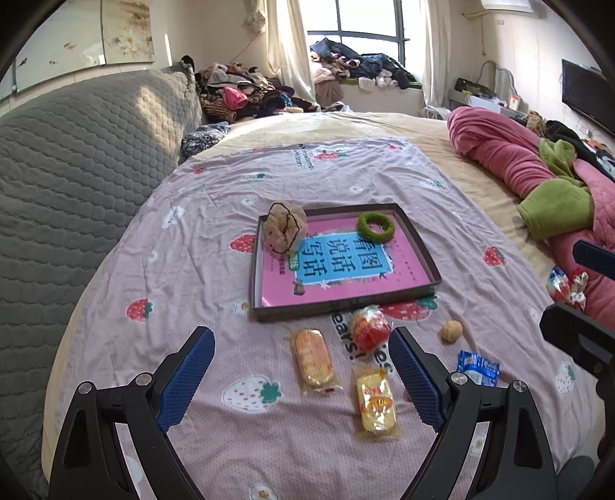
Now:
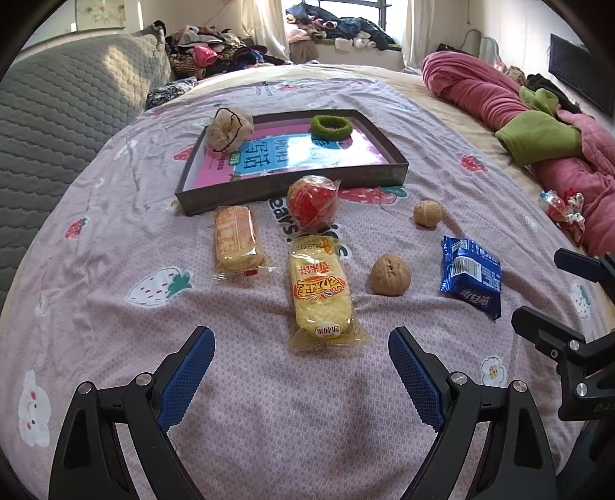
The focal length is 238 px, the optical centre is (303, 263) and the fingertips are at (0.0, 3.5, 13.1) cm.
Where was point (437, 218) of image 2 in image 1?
[458, 336]
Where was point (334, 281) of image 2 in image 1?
[386, 400]
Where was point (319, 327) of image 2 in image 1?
[376, 429]
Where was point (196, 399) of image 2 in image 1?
[295, 469]
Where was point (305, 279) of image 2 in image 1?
[368, 399]
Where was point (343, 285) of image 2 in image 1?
[391, 402]
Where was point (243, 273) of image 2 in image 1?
[323, 390]
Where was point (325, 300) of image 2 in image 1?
[380, 413]
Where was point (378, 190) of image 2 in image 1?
[415, 304]
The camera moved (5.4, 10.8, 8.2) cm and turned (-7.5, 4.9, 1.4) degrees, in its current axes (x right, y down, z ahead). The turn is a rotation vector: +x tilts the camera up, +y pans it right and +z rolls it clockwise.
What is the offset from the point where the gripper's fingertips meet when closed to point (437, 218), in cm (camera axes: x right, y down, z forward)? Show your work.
Same point in image 1: (458, 336)
Lens distortion: too large to triangulate
Depth by eye ≈ 22.1 cm
Right of the camera ≈ 14.2 cm
Down from the camera ≈ -4.8 cm
Offset = (right, down, depth) − fingertips = (14.2, -4.8, 22.1) − (0.0, 3.5, 13.1) = (14.2, -8.3, 9.0) cm
Between the fingers? no
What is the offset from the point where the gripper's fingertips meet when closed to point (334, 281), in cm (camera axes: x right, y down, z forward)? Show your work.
Same point in image 1: (386, 400)
Lens distortion: too large to triangulate
Depth by eye ≈ 16.7 cm
Right of the camera = (x − centre x) × depth ÷ focal length = (334 − 303) × 16.7 ÷ 238 = 2.2 cm
Down from the camera = (y − centre y) × depth ÷ focal length = (281 − 263) × 16.7 ÷ 238 = 1.3 cm
Offset = (right, down, depth) − fingertips = (2.2, 1.3, 16.7) − (0.0, 3.5, 13.1) = (2.2, -2.2, 3.6) cm
Between the fingers? no
